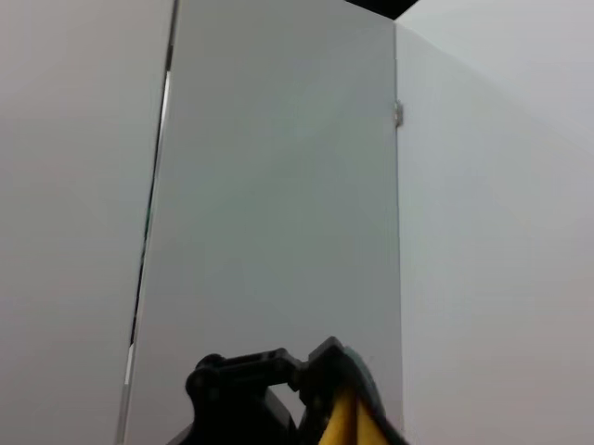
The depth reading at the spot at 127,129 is 0.76 metres.
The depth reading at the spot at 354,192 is 0.89 metres.
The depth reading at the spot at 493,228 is 0.76 metres.
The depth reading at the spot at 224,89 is 0.84 metres.
